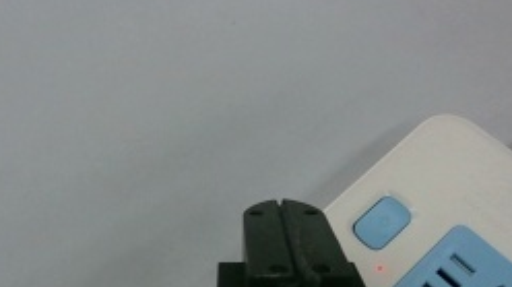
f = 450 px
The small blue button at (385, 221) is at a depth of 14.1 cm.
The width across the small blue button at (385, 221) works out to 1.1 cm.
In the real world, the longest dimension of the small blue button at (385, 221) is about 1.8 cm.
